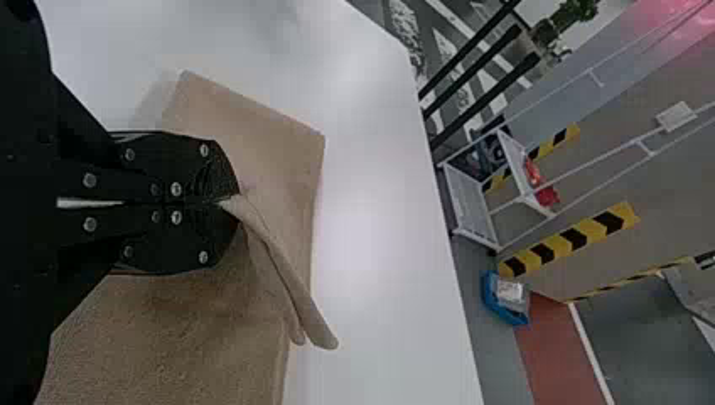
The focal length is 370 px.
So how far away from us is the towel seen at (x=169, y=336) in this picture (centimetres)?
About 26.4 centimetres.
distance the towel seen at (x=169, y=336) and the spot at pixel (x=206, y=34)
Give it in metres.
About 0.406 metres apart.
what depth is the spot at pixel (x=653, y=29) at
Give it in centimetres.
Around 191.6 centimetres.
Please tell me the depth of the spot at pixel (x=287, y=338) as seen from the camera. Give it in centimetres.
The camera is 31.5 centimetres from the spot at pixel (x=287, y=338).
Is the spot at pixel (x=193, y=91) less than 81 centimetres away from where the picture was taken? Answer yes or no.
Yes
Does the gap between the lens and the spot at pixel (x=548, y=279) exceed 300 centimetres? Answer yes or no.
No
